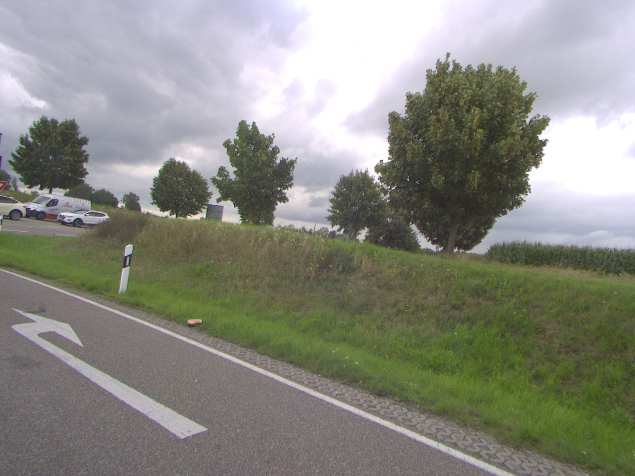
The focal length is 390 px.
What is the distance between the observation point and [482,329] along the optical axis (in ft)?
20.7

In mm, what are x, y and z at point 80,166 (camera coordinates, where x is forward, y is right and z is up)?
(47308, -27697, 8114)

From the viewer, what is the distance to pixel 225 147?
21.8 m

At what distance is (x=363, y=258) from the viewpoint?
958 centimetres

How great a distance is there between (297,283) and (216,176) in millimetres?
13092

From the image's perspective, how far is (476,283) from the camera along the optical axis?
754 cm

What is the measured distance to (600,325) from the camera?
5735 millimetres

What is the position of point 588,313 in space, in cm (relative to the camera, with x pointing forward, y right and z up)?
(609, 435, -116)

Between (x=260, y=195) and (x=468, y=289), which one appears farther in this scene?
(x=260, y=195)

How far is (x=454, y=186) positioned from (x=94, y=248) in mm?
15821

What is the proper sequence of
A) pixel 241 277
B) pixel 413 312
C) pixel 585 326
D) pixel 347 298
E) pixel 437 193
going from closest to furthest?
pixel 585 326, pixel 413 312, pixel 347 298, pixel 241 277, pixel 437 193

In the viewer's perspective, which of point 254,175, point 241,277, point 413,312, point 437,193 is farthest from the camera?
point 254,175

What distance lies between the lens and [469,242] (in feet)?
116

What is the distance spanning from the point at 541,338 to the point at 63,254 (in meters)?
15.1

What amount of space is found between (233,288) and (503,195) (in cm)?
1215

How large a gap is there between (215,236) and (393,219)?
174 ft

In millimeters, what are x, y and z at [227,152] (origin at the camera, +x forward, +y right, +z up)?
(22550, -5089, 4651)

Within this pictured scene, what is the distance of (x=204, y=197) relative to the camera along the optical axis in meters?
63.4

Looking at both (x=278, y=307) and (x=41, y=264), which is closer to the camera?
(x=278, y=307)

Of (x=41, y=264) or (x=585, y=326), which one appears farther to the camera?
(x=41, y=264)

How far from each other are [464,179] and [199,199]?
174 feet

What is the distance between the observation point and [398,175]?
1794cm

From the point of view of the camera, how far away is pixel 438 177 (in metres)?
16.3
